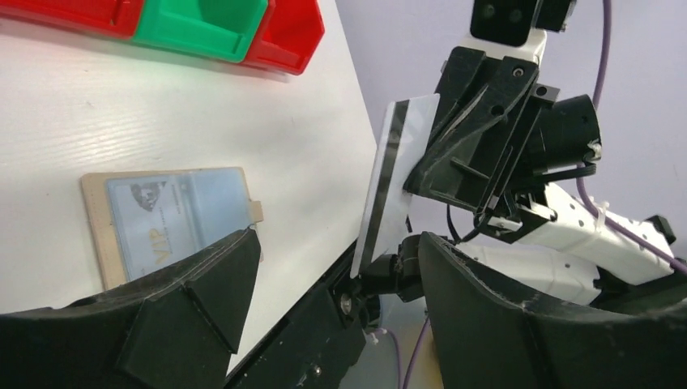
How far away does the surface at x=394, y=200 sit from the point where this was shot?
Options: 3.7 in | 6.8 in
6.8 in

Of the two, the surface at x=26, y=156 and the vip card at pixel x=174, y=223, which is closest to the camera?
Options: the vip card at pixel x=174, y=223 | the surface at x=26, y=156
the surface at x=26, y=156

Range to the surface at x=522, y=27?
Options: 9.0 in | 16.5 in | 55.0 in | 30.1 in
9.0 in

Could you estimate how far the surface at x=87, y=189 is from the camera?
Options: 5.9 in | 9.4 in | 14.9 in
9.4 in

Find which of the surface at x=191, y=289 and the surface at x=202, y=222 lies farther from the camera.
Options: the surface at x=191, y=289 | the surface at x=202, y=222
the surface at x=202, y=222

How much distance separates the camera from the surface at x=142, y=181?
Options: 10.8 in | 6.2 in
10.8 in

Roughly how far is the vip card at pixel x=174, y=223 from the surface at x=202, y=222 in the actual scene?
Options: 0.1 in | 0.5 in | 1.1 in | 0.2 in
1.1 in

